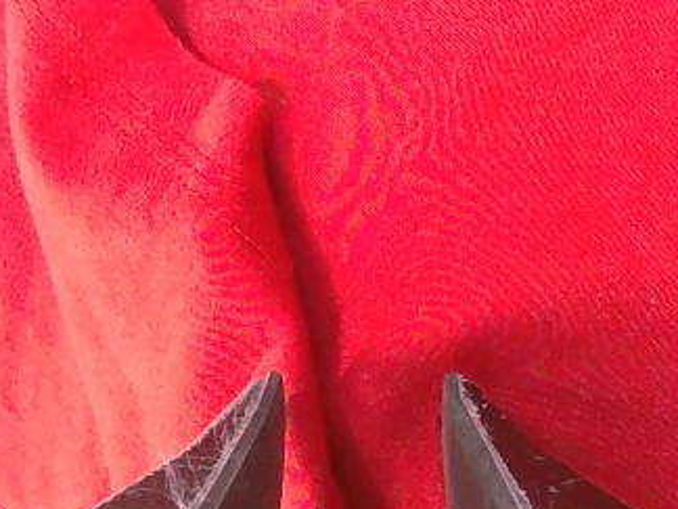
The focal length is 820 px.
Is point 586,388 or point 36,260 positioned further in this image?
point 36,260

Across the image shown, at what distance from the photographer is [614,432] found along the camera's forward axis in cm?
13.2

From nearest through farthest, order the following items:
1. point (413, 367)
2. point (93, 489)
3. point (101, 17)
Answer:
point (413, 367)
point (101, 17)
point (93, 489)

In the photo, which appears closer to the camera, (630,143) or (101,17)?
(630,143)

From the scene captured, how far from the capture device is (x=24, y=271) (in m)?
0.223

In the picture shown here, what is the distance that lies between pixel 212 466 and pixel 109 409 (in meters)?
0.097

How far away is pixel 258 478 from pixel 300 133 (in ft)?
0.261

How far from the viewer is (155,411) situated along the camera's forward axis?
17.7 cm

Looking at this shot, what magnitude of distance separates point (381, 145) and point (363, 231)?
0.056 feet

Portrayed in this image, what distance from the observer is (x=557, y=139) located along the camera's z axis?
5.46 inches

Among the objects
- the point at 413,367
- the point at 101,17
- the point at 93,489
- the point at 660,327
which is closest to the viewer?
the point at 660,327

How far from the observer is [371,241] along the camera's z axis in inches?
6.30

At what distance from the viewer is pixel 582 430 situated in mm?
135

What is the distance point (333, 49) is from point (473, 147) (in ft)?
0.125

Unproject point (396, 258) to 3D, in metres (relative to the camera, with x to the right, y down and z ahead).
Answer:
(0.011, 0.001, 0.157)

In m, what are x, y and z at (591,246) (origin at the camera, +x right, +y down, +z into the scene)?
(0.042, -0.001, 0.135)

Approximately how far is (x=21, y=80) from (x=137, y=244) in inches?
1.87

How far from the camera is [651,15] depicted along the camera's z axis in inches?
5.11

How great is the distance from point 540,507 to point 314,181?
3.72 inches

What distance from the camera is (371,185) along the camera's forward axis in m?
0.160

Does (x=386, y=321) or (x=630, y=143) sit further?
(x=386, y=321)

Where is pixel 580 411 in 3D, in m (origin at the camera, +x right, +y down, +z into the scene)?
(0.041, 0.027, 0.136)

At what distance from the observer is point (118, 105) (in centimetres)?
18.1
